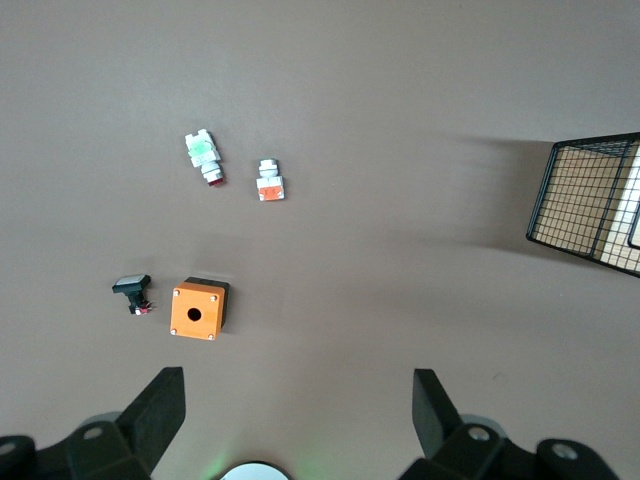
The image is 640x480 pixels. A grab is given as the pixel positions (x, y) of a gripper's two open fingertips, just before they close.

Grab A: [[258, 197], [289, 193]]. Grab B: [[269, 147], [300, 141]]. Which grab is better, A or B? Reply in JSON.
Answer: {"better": "A", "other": "misses"}

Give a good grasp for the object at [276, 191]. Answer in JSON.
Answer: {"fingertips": [[253, 181], [289, 178]]}

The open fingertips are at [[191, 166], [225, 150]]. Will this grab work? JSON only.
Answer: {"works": true}

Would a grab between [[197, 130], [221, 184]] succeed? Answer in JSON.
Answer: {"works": true}

